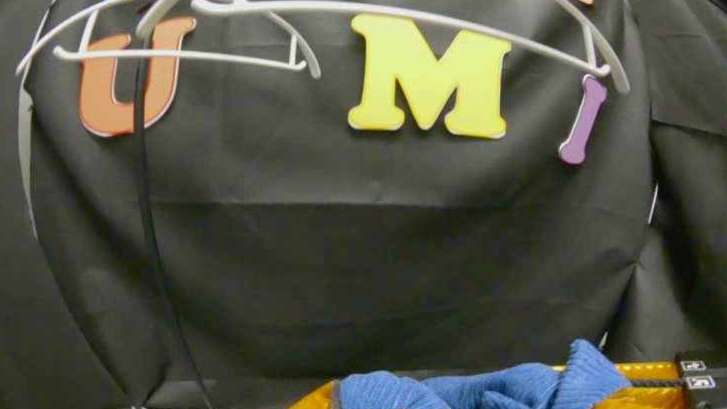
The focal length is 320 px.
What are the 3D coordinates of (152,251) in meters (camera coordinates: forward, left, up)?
(0.411, 0.326, -0.070)

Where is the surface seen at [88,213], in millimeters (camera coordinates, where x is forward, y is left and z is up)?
(548, 650, 9)

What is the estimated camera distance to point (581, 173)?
2.174ft

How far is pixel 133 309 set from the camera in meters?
0.64

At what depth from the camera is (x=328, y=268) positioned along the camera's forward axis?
0.68 metres

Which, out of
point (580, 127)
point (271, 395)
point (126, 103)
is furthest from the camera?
point (271, 395)

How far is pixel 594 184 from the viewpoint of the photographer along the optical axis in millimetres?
659

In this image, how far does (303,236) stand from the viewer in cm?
64.6

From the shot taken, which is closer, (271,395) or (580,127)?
(580,127)

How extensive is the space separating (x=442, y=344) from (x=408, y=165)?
1.969ft

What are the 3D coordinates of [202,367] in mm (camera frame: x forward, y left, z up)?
(721, 471, -520)

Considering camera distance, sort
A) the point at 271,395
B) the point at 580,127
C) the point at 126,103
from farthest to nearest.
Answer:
the point at 271,395 → the point at 580,127 → the point at 126,103

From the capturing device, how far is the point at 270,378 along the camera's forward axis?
77.3 cm

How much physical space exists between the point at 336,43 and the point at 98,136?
55.5cm

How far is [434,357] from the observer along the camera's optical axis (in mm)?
844

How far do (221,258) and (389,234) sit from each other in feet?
1.22

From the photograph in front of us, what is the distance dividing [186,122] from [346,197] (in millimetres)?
373

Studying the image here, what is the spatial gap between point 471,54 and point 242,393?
1.19m

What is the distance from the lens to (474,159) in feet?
2.14

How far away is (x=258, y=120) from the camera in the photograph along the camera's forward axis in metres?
0.58

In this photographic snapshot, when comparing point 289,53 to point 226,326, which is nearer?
point 289,53

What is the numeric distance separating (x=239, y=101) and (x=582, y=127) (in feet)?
2.53

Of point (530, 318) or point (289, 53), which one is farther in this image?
point (530, 318)
